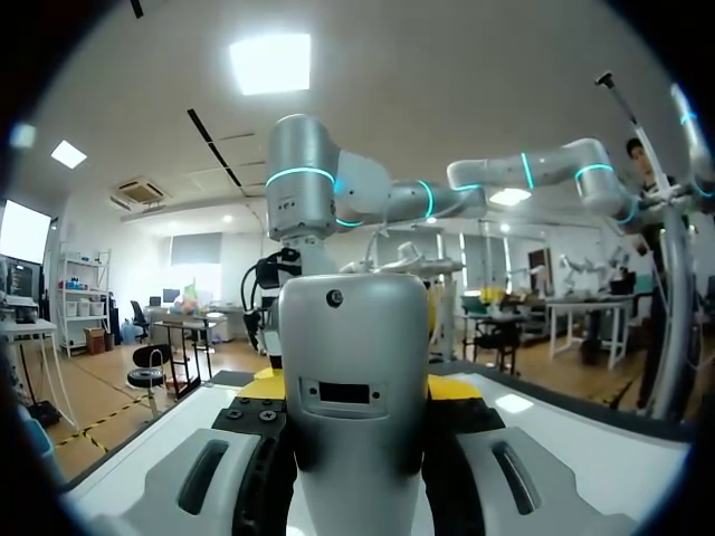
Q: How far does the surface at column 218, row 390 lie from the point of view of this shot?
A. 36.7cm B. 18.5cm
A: A
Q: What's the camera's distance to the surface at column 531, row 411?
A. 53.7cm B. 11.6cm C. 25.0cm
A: C
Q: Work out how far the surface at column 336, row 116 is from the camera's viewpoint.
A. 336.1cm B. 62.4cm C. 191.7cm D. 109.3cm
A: C
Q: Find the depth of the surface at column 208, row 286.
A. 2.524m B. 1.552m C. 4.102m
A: C
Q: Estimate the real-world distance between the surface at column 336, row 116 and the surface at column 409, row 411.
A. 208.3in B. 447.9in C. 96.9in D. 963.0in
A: C
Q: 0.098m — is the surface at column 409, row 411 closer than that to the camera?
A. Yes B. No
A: A
